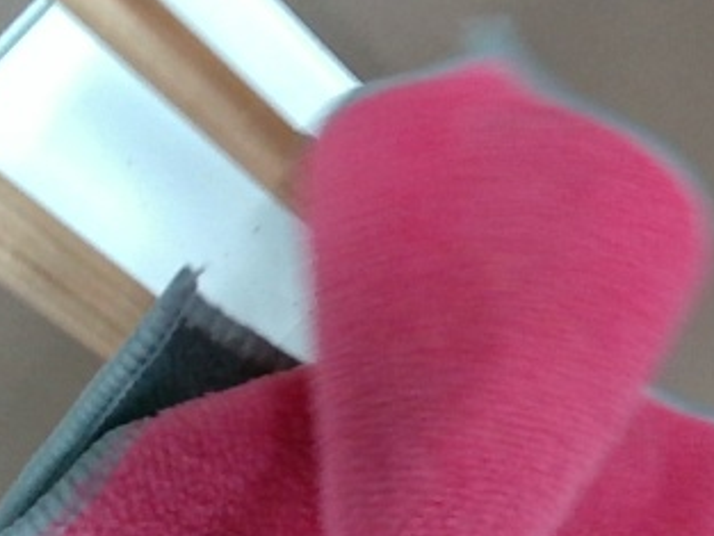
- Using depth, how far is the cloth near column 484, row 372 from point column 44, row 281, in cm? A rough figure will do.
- 8cm
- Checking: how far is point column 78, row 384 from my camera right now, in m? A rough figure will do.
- 0.30m
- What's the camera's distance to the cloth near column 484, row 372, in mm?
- 166mm
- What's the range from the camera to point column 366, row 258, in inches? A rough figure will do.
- 7in
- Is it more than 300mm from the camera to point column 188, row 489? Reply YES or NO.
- NO
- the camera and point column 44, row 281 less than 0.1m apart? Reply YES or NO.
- NO
